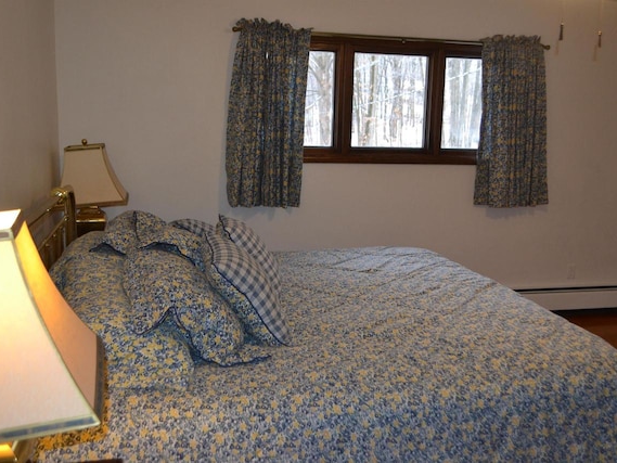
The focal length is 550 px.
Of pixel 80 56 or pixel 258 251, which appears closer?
pixel 258 251

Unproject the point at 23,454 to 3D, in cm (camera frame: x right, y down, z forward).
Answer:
(-43, 34, 84)

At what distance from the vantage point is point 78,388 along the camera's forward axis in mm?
678

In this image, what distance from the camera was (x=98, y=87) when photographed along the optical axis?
3367 millimetres

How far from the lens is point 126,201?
2.88m

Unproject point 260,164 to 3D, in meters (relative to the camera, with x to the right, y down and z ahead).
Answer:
(-0.31, -0.44, 3.59)

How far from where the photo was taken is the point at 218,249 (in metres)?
1.87

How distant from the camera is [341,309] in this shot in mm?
2161

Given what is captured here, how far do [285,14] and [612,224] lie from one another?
3.01 m

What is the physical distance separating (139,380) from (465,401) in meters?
0.89

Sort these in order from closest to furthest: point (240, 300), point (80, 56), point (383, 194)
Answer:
1. point (240, 300)
2. point (80, 56)
3. point (383, 194)

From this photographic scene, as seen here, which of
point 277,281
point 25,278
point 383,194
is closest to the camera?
point 25,278

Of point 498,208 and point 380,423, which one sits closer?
point 380,423

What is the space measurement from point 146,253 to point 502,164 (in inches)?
113

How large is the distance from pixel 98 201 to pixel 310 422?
187cm

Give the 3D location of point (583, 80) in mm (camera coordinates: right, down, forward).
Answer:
(2048, -1120, 4123)

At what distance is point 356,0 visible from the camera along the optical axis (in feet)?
11.9

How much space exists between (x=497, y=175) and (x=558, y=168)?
63 centimetres

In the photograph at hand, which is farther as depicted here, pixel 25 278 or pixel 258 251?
pixel 258 251

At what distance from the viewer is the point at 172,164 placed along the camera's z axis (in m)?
3.55

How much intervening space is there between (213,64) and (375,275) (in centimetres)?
178

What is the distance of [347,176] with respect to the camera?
3823 millimetres

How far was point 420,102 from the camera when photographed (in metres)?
3.95
